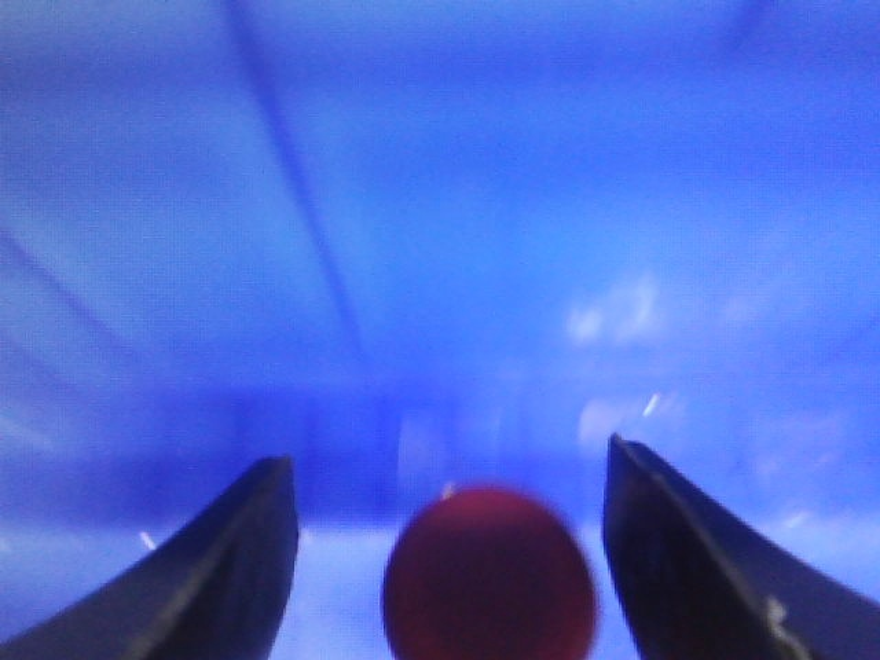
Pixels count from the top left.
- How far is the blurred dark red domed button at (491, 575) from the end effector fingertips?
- 1.9 centimetres
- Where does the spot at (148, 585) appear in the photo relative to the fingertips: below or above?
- below
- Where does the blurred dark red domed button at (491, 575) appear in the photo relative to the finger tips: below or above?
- below
